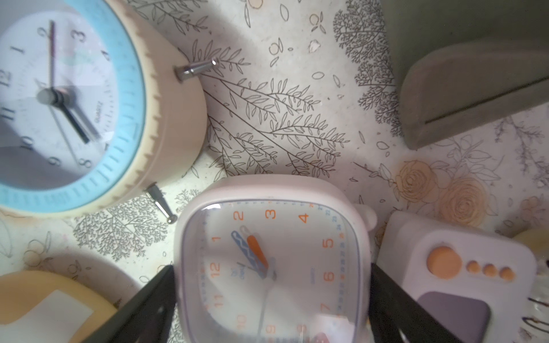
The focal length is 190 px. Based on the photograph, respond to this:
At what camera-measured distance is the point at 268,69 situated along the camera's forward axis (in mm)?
117

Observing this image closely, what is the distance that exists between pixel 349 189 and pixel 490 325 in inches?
3.74

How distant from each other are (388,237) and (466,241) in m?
0.036

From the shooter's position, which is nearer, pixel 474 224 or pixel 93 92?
pixel 93 92

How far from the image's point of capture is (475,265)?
0.096 meters

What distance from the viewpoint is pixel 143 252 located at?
12.6 cm

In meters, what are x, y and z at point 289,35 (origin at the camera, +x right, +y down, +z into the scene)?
(0.011, -0.074, 0.115)

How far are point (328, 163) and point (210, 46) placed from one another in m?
0.098

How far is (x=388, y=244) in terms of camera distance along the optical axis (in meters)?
0.120

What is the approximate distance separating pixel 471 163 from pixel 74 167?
223 millimetres

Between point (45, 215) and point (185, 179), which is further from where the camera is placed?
point (185, 179)

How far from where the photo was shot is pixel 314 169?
126mm

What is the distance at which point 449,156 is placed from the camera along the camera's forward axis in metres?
0.131

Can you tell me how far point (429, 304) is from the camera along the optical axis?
102mm

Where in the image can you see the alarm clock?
(296, 237)

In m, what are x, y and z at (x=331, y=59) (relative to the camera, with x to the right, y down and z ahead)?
(0.037, -0.063, 0.118)

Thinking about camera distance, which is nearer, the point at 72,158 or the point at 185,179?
the point at 72,158

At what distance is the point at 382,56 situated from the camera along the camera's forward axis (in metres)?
0.120
